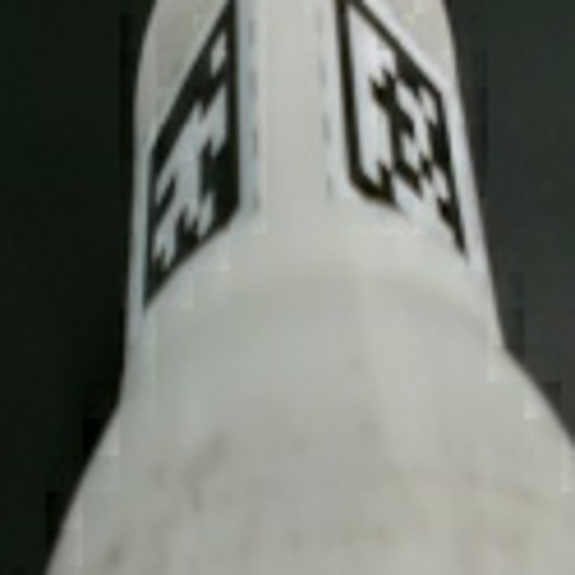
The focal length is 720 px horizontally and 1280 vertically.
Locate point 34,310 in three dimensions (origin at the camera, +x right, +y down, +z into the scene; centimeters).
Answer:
(-4.2, 0.2, 12.1)

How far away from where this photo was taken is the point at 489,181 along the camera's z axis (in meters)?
0.133

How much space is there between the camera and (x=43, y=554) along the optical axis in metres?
0.109

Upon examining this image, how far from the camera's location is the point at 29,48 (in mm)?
137

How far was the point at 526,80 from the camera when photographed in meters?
0.140

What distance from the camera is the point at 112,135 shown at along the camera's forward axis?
132 millimetres

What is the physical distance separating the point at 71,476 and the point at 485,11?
9.2cm

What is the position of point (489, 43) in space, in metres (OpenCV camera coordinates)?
(0.039, -0.027, 0.142)

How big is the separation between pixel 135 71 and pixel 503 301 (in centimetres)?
7.1

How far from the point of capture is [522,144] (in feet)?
0.444

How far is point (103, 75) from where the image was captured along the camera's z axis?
13.6 centimetres

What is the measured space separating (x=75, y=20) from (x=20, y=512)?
0.056 meters

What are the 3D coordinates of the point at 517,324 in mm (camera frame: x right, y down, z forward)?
(39, 4, 125)

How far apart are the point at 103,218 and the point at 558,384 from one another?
0.079m

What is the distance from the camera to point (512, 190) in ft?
0.435

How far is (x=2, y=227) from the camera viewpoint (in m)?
0.125

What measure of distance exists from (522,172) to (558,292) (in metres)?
0.015
